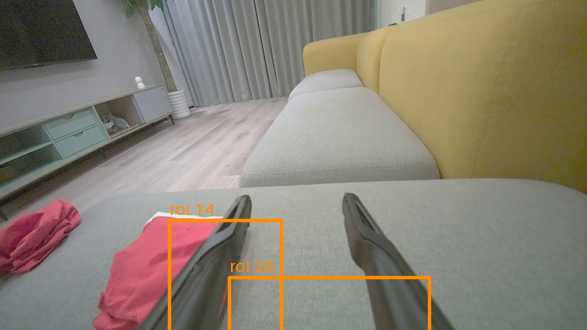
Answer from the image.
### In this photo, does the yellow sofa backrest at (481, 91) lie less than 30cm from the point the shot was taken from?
No.

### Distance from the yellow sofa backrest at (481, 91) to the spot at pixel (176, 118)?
About 351.5cm.

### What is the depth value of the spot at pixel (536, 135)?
About 43.0cm.

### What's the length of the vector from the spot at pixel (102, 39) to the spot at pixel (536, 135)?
About 353.6cm.

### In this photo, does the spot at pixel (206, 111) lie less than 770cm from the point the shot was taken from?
Yes.

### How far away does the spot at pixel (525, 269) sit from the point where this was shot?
About 24.3cm.

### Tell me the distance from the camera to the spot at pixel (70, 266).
About 35.7cm.

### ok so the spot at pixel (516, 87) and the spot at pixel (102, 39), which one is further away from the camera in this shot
The spot at pixel (102, 39).

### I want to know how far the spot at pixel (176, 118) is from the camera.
About 320.1cm.

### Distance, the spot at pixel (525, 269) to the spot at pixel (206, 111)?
About 372.6cm.

